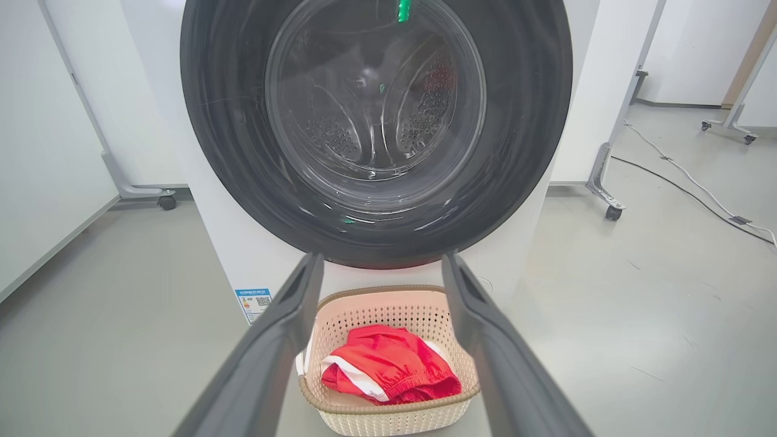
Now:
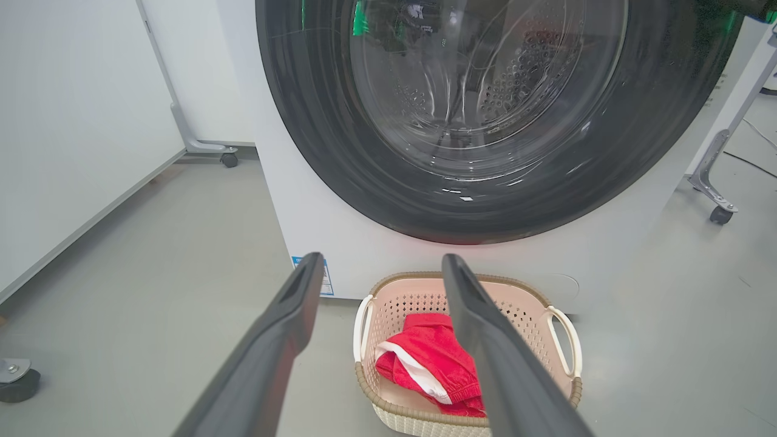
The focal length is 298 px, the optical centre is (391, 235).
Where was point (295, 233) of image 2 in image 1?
[235, 270]
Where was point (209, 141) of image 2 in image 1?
[145, 186]
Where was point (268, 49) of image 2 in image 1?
[197, 116]
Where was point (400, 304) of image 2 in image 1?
[342, 322]
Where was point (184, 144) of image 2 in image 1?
[118, 190]
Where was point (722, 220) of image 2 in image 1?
[615, 217]
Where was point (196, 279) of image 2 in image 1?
[141, 326]
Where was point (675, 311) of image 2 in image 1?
[578, 296]
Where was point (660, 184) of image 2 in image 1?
[531, 197]
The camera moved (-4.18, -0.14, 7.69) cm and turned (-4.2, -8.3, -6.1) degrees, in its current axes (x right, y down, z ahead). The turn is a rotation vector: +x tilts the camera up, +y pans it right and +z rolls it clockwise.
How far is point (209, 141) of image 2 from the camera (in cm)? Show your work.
Match in image 1: (145, 186)
Lens distortion: too large to triangulate
Depth ≈ 111.0 cm
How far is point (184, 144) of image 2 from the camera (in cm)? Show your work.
Match in image 1: (118, 190)
Lens distortion: too large to triangulate
Depth ≈ 108.1 cm
